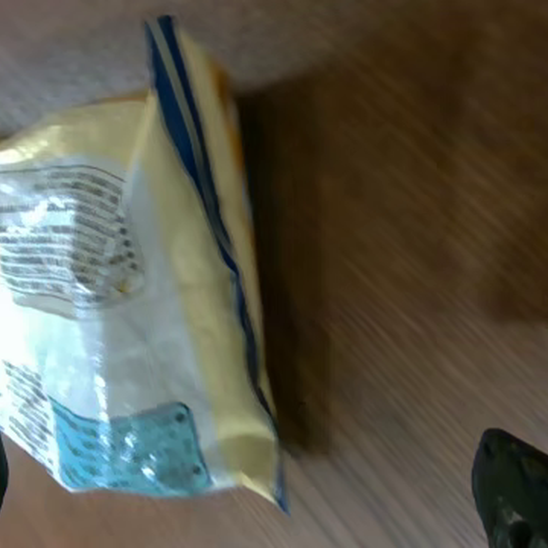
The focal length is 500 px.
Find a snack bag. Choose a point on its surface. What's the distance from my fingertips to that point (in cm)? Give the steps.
Where the fingertips would meet: pixel (236, 453), depth ≈ 9.5 cm
Snack bag: pixel (78, 221), depth ≈ 12.5 cm
Forward = object depth - fingertip depth = 12.5 - 9.5 = 3.0 cm
Right of the fingertips ≈ -4.0 cm
Down from the fingertips ≈ -4.8 cm
Total distance = sqrt(forward^2 + right^2 + down^2) = sqrt(3.0^2 + (-4.0)^2 + (-4.8)^2) = 6.9 cm
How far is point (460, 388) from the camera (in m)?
0.127
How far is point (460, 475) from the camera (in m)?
0.131
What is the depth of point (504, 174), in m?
0.112
